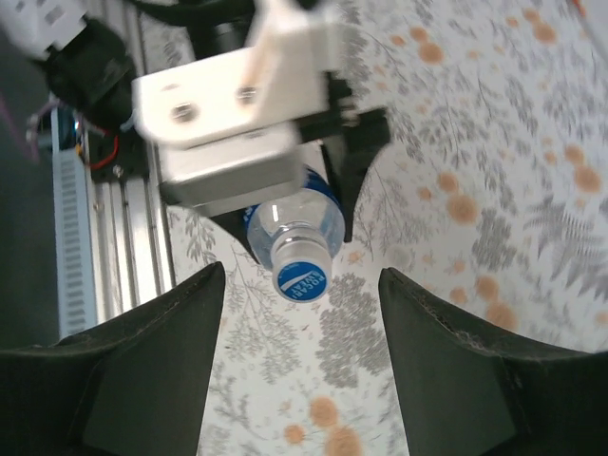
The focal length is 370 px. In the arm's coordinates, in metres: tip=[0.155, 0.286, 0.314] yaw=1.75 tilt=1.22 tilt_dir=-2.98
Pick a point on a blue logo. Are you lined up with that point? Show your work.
Blue logo: pixel (302, 280)
Going straight down, the gripper lands at: (297, 292)
Offset right in the image ≈ 0.002 m
Offset up in the image ≈ 0.005 m
Image right, in the arm's axes = (cos(yaw), sin(yaw)) = (cos(1.75), sin(1.75)) = (-0.178, 0.984)
Image up, in the arm's axes = (-sin(yaw), cos(yaw)) = (-0.984, -0.178)
Move = offset right × image right + offset up × image up = 0.002 × (-0.178, 0.984) + 0.005 × (-0.984, -0.178) = (-0.005, 0.001) m
New position = tip + move = (0.155, 0.286) + (-0.005, 0.001) = (0.150, 0.287) m
Distance to move = √((-0.005)² + 0.001²) = 0.005 m
Lined up (within 0.02 m)? 0.005 < 0.02, so yes
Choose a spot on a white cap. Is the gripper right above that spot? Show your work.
White cap: pixel (300, 260)
Going straight down, the gripper lands at: (297, 292)
Offset right in the image ≈ 0.000 m
Offset up in the image ≈ 0.013 m
Image right, in the arm's axes = (cos(yaw), sin(yaw)) = (cos(1.75), sin(1.75)) = (-0.178, 0.984)
Image up, in the arm's axes = (-sin(yaw), cos(yaw)) = (-0.984, -0.178)
Move = offset right × image right + offset up × image up = 0.000 × (-0.178, 0.984) + 0.013 × (-0.984, -0.178) = (-0.013, -0.002) m
New position = tip + move = (0.155, 0.286) + (-0.013, -0.002) = (0.142, 0.284) m
Distance to move = √((-0.013)² + (-0.002)²) = 0.013 m
Lined up (within 0.02 m)? 0.013 < 0.02, so yes
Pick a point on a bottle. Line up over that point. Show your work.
Bottle: pixel (294, 230)
Going straight down, the gripper lands at: (297, 292)
Offset right in the image ≈ -0.002 m
Offset up in the image ≈ 0.034 m
Image right, in the arm's axes = (cos(yaw), sin(yaw)) = (cos(1.75), sin(1.75)) = (-0.178, 0.984)
Image up, in the arm's axes = (-sin(yaw), cos(yaw)) = (-0.984, -0.178)
Move = offset right × image right + offset up × image up = -0.002 × (-0.178, 0.984) + 0.034 × (-0.984, -0.178) = (-0.033, -0.008) m
New position = tip + move = (0.155, 0.286) + (-0.033, -0.008) = (0.122, 0.278) m
Distance to move = √((-0.033)² + (-0.008)²) = 0.034 m
Lined up before moving (within 0.02 m)? 0.034 ≥ 0.02, so no
